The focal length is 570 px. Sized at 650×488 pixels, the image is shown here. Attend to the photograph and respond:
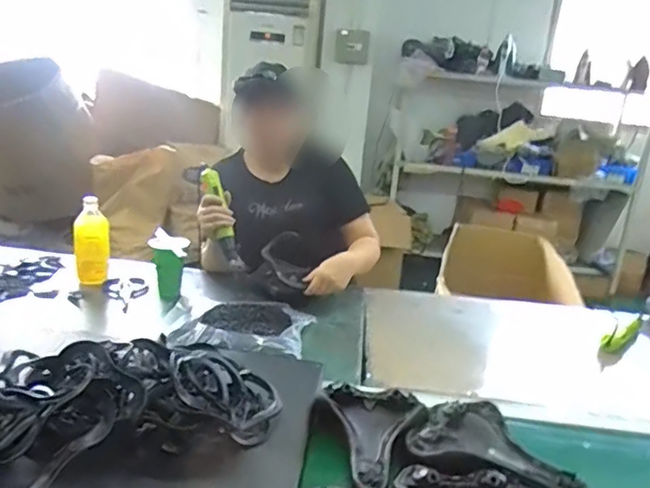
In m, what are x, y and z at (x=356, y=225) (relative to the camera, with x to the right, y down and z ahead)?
(0.084, -0.050, 1.531)

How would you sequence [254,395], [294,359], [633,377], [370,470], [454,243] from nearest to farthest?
[370,470] < [254,395] < [294,359] < [633,377] < [454,243]

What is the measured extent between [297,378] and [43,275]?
753mm

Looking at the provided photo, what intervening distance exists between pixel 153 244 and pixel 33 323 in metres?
0.301

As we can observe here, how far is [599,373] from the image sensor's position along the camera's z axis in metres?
1.282

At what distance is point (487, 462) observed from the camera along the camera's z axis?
0.813 m

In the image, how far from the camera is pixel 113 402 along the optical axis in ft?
2.534

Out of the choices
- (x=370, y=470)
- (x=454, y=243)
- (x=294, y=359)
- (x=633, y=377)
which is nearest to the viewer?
(x=370, y=470)

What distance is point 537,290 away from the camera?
2.263 m

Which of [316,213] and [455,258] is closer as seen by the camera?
[316,213]

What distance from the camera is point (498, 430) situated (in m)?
0.876

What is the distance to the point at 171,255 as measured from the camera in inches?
51.20

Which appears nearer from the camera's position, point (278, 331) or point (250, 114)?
point (278, 331)

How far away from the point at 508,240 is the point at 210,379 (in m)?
1.666

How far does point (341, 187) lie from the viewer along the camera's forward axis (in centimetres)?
152.4

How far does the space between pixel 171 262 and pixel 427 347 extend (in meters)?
0.663

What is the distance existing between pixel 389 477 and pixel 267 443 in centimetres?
18.6

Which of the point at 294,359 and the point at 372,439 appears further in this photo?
the point at 294,359

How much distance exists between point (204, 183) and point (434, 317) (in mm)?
673

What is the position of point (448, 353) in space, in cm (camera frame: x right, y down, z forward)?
(30.9, 27.3, 142.9)

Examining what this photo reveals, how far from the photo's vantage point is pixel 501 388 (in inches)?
52.60

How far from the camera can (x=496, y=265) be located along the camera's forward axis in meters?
2.320

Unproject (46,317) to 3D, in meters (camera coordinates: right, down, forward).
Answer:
(-0.590, 0.156, 1.211)
